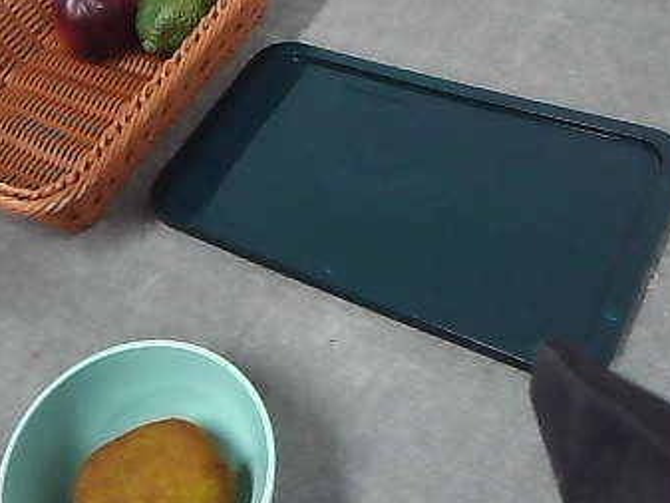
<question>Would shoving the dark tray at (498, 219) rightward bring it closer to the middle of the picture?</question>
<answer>no</answer>
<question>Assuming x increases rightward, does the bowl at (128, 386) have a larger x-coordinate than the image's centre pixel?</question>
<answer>no</answer>
